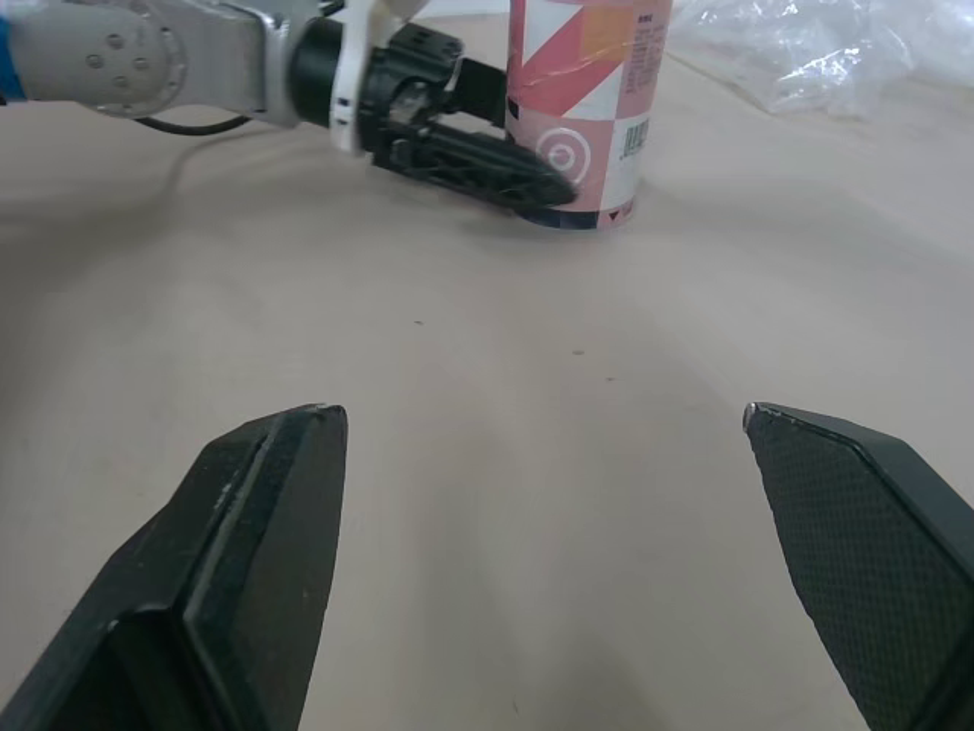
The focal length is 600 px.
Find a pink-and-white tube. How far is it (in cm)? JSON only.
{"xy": [583, 69], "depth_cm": 22.8}
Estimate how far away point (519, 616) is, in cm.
13.4
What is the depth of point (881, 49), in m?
0.38
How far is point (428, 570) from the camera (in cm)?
14.2
